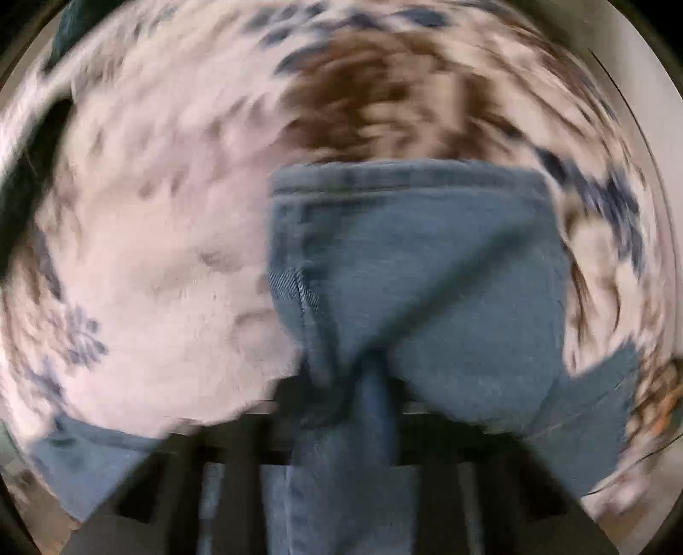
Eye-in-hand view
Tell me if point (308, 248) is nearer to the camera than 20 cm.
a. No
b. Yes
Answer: b
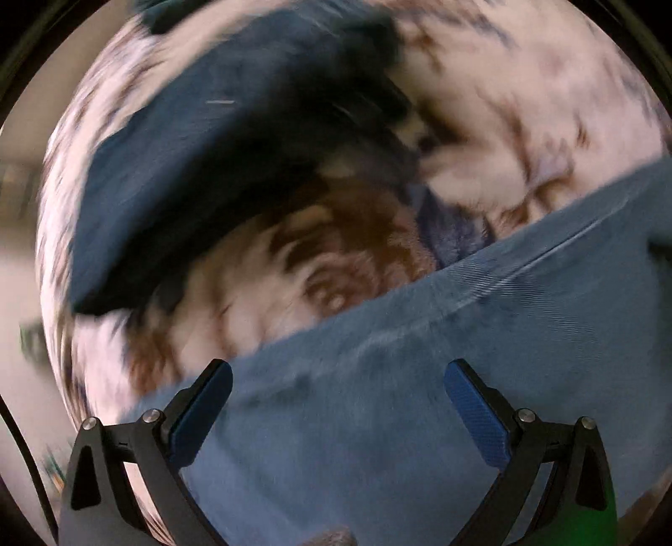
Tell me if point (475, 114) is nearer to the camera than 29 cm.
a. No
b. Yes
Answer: b
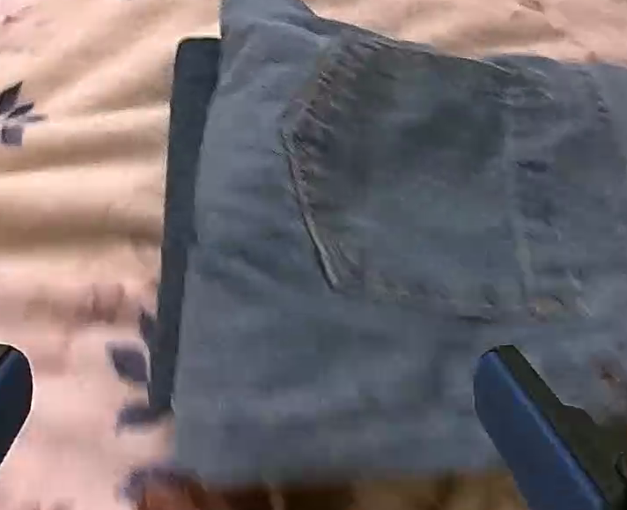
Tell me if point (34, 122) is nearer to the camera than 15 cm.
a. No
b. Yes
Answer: a
